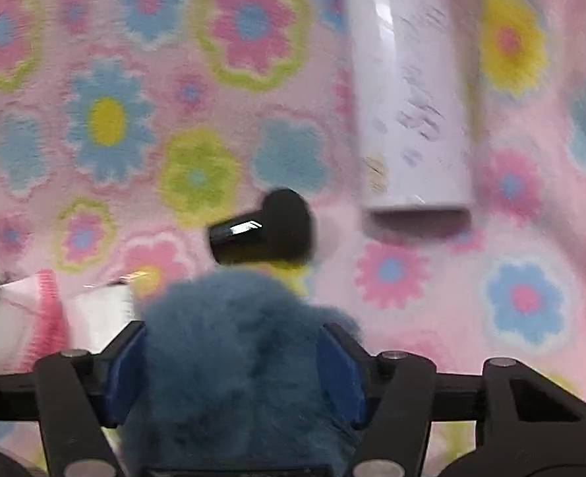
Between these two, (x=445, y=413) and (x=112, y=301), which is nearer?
(x=445, y=413)

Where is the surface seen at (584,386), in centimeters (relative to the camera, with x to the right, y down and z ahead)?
(12.1, 6.2, 17.1)

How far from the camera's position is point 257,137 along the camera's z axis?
0.283 metres

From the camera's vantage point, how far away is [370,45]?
0.799ft

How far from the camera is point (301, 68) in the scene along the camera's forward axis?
275 millimetres

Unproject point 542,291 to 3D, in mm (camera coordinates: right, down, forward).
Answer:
(118, 26, 212)

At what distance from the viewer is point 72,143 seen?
28.5 centimetres

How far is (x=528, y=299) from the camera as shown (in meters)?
0.211

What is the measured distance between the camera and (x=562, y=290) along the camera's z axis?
0.684 ft

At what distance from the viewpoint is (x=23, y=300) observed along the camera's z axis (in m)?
0.194

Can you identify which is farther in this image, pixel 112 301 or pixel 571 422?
pixel 112 301

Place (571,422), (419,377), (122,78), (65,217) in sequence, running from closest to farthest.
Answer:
(571,422) < (419,377) < (122,78) < (65,217)

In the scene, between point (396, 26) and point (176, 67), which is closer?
point (396, 26)

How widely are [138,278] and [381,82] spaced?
171 mm

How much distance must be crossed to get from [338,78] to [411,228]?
96 mm

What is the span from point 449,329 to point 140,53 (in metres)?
0.226

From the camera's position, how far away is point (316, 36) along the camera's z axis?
0.273m

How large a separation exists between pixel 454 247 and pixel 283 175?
10.7cm

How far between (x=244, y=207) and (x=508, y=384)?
224mm

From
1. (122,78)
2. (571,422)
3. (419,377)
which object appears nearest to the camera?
(571,422)

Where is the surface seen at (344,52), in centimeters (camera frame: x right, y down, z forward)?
(3.2, -10.9, 27.7)

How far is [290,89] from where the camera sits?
0.277m

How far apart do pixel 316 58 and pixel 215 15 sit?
0.211 ft
